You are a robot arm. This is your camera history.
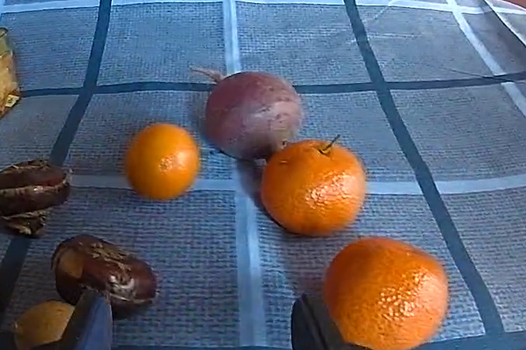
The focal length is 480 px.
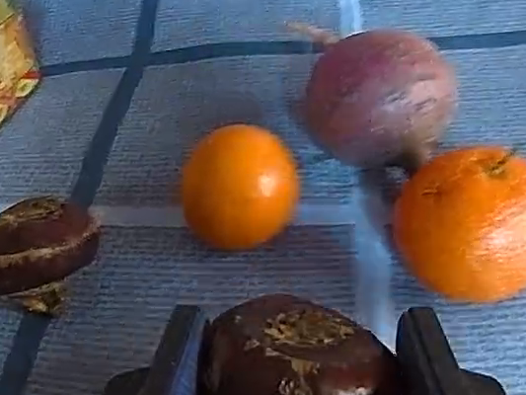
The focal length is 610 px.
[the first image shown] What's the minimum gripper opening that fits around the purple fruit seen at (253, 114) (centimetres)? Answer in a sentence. From the image, the width of the purple fruit seen at (253, 114) is estimated at 5.4 cm.
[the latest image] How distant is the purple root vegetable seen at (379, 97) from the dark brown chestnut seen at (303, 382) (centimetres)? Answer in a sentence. A straight line from the dark brown chestnut seen at (303, 382) to the purple root vegetable seen at (379, 97) would be 10.9 cm long.
